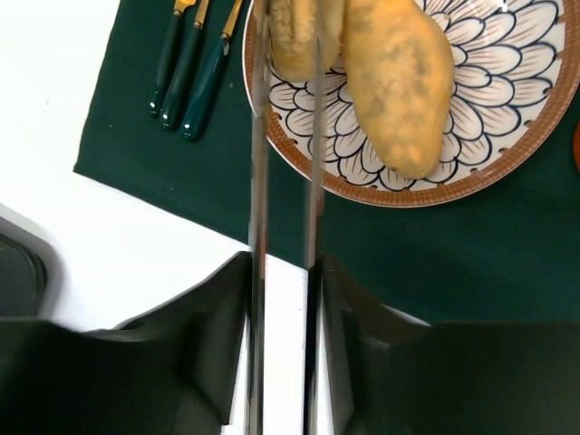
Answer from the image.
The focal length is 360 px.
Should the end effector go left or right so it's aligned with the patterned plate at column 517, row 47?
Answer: right
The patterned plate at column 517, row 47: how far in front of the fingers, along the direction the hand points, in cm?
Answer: about 14.4 cm
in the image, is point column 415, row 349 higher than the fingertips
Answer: no
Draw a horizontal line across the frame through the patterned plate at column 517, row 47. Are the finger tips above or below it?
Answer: below
